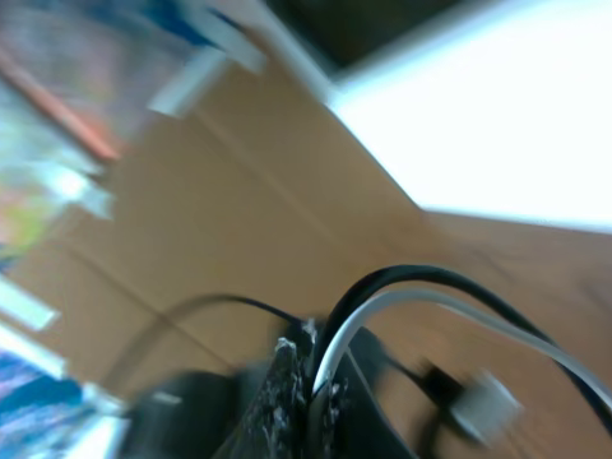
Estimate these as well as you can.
Point column 216, row 300 is further than point column 469, row 358 by how much? (Unit: centimeters) Round it. Digits only.
31

As seen in the photo, which lies farther from the camera: point column 467, row 43 or point column 325, row 165?
point column 325, row 165

Determine the additional camera distance of point column 386, row 240 over point column 110, row 408. (Unit: centimeters) Round it. Digits only.
16

Give me the direct distance from point column 386, row 240 to point column 467, row 43. (Unit: centimeters) Round it. Digits only.
59

I'd like to know the distance between point column 469, row 358 and point column 110, row 408. (Unit: centimeters) Round it. Digits only.
76

How much distance separates the camera from point column 32, row 221? (Unit: centimeters) Round it. Digits only.
81

